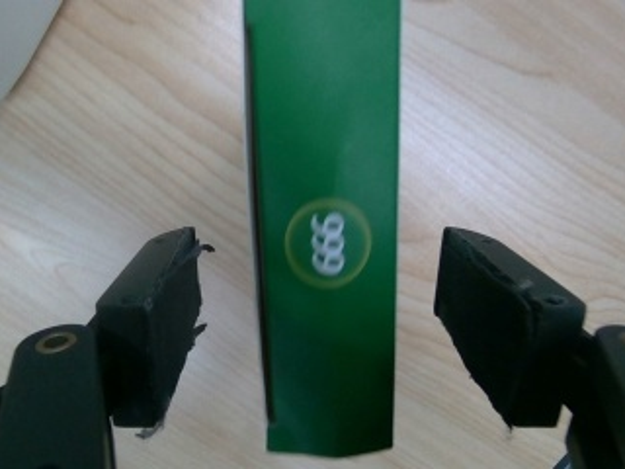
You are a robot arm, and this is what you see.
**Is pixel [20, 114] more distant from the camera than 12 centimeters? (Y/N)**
Y

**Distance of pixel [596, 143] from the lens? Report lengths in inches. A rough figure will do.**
9 inches

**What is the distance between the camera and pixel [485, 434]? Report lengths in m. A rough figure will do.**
0.26 meters

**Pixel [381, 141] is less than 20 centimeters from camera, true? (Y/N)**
Y

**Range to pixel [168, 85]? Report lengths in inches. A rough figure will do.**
8 inches

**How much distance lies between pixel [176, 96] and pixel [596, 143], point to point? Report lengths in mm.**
215 millimeters

